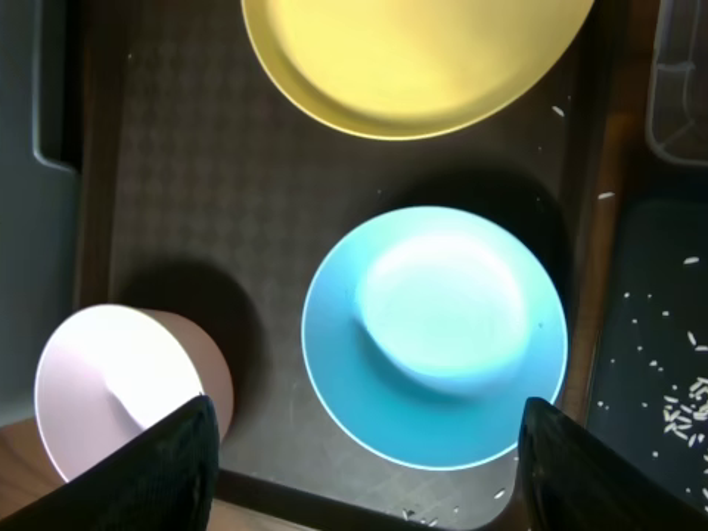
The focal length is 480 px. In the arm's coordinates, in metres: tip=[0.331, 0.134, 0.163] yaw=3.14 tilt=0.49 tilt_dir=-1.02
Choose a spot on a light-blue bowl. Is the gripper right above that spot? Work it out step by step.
Light-blue bowl: at (434, 326)
Going straight down, the gripper lands at: (449, 323)
Error right in the picture ≈ -0.008 m
Error up in the picture ≈ -0.002 m
Picture right, in the arm's axes = (cos(yaw), sin(yaw)) = (cos(3.14), sin(3.14)) = (-1.000, 0.002)
Picture up, in the arm's axes = (-sin(yaw), cos(yaw)) = (-0.002, -1.000)
Move = error right × picture right + error up × picture up = -0.008 × (-1.000, 0.002) + (-0.002) × (-0.002, -1.000) = (0.008, 0.002) m
Target = tip + move = (0.331, 0.134) + (0.008, 0.002) = (0.339, 0.136) m
Length of the move = √(0.008² + 0.002²) = 0.008 m
Lined up (within 0.02 m)? 0.008 < 0.02, so yes
